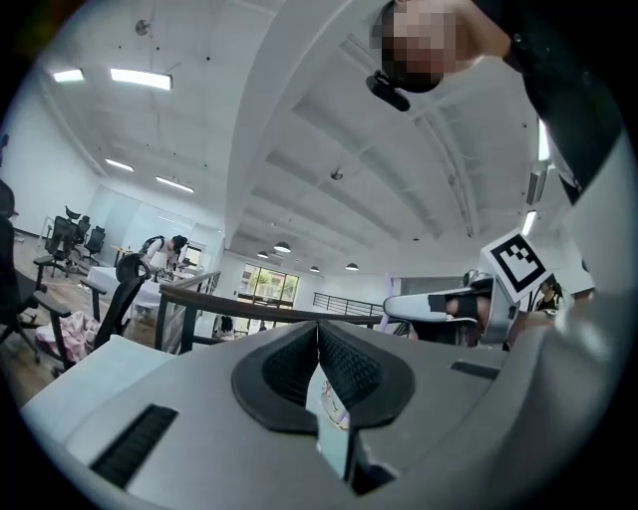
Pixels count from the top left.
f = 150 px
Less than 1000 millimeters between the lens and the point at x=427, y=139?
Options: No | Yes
No

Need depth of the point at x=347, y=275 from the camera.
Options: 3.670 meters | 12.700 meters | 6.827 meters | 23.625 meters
6.827 meters

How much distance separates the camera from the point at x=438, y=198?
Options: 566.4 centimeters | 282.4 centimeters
282.4 centimeters

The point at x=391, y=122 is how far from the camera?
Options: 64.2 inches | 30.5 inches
64.2 inches

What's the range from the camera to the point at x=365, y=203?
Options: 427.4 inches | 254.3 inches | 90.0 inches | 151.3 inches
151.3 inches

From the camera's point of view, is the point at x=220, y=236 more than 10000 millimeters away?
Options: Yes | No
No

